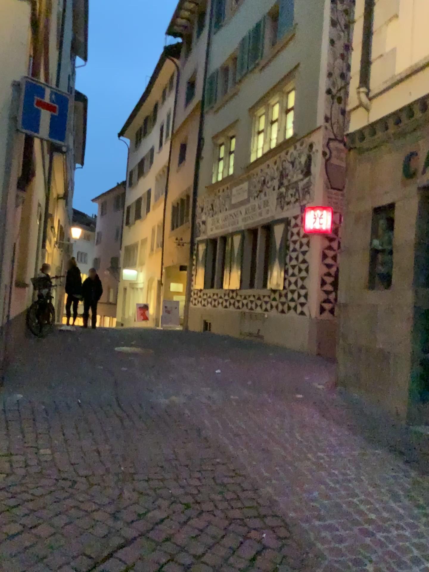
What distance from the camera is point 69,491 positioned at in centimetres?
278

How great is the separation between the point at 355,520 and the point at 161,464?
1335mm

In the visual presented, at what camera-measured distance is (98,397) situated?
4.74 metres

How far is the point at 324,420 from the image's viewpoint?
4.77 meters

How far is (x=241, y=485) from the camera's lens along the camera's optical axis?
318 centimetres

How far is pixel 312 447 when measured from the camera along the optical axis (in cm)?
403

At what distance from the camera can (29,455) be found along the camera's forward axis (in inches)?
126

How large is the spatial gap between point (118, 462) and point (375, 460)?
81.9 inches

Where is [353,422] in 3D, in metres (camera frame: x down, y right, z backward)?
(1.44, 1.41, -4.73)

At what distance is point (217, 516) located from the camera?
2.73 meters

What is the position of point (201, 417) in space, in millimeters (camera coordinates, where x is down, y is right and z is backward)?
(1332, -121, -4531)

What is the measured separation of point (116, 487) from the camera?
9.55ft

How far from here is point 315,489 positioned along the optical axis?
3.25m

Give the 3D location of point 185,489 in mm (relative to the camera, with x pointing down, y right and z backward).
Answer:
(1343, -181, -3010)
